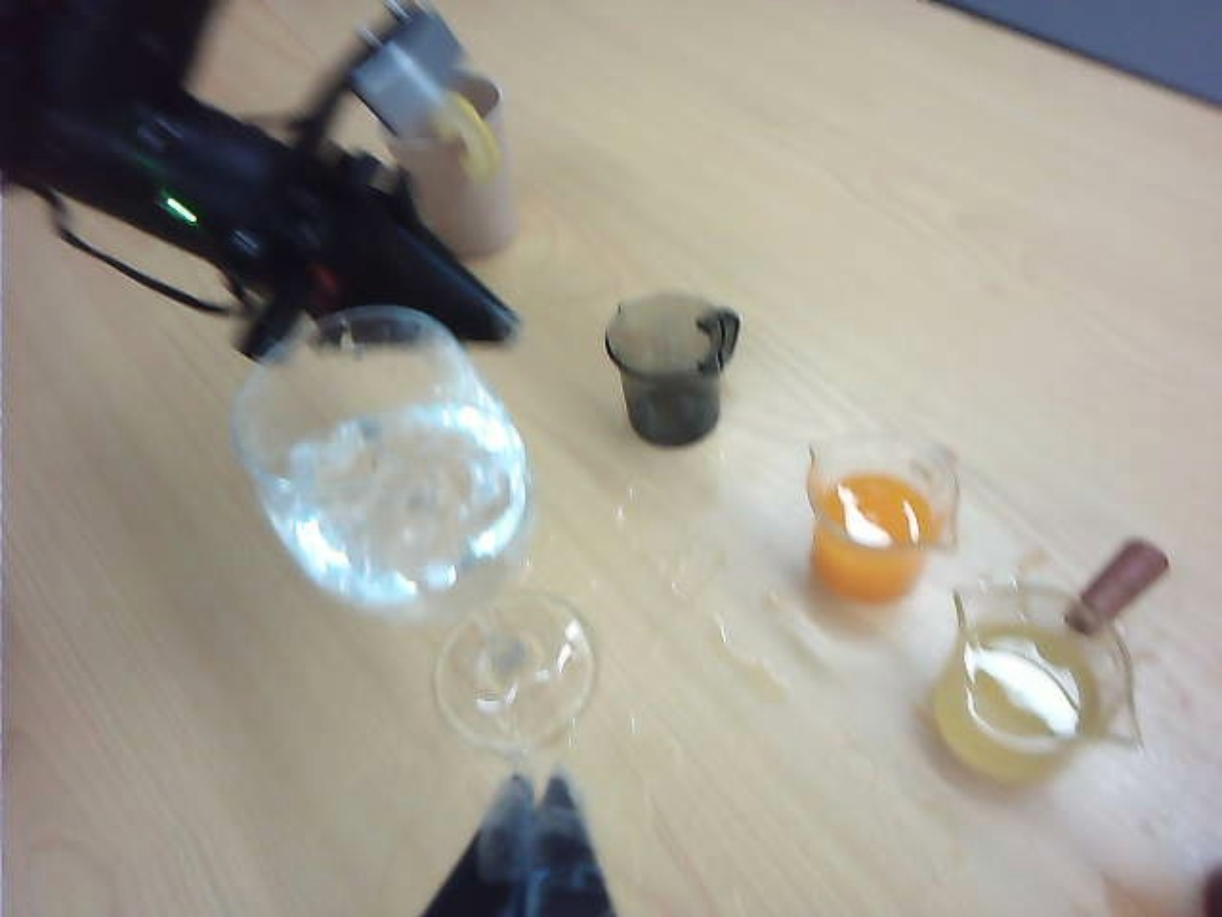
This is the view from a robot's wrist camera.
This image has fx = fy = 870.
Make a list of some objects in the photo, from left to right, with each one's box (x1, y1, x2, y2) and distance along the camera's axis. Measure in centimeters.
clear wine glass: [233, 306, 594, 751], 25.2 cm
yellow lemon slice: [432, 92, 502, 181], 47.2 cm
glass cup with orange liquid: [808, 434, 959, 602], 37.6 cm
glass cup with yellow liquid: [932, 543, 1167, 783], 33.7 cm

